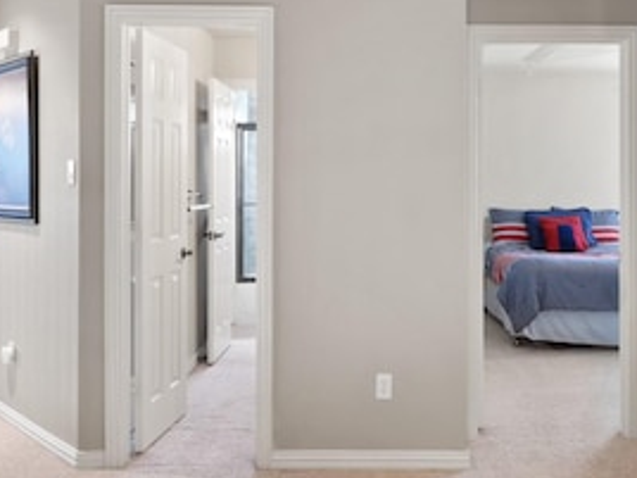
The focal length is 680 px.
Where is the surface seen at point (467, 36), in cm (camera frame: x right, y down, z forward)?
(69, -94, 304)

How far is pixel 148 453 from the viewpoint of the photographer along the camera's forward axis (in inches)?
130

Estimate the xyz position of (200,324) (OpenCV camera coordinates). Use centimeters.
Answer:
(-78, 56, 478)

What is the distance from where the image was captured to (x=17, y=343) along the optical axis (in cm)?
365

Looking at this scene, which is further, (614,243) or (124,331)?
(614,243)

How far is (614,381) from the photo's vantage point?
4179 millimetres

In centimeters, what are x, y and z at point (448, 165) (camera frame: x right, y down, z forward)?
(58, -33, 293)

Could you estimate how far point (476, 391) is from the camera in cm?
342

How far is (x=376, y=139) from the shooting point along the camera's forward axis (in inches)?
116

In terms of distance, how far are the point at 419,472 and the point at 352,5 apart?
2.05m

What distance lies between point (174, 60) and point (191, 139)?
59 cm

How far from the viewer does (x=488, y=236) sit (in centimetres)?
649

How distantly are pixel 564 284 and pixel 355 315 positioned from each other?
250 centimetres

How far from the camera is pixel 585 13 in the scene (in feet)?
10.5

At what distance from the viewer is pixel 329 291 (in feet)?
9.97

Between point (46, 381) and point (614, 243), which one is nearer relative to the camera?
point (46, 381)

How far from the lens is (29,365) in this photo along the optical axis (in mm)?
3570

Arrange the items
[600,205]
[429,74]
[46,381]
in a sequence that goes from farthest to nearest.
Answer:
[600,205]
[46,381]
[429,74]

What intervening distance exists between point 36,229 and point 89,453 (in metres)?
1.08

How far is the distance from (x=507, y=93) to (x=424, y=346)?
4367 mm

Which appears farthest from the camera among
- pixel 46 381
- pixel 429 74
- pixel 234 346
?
pixel 234 346

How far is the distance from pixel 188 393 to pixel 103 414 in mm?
1006

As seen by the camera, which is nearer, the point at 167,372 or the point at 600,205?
the point at 167,372
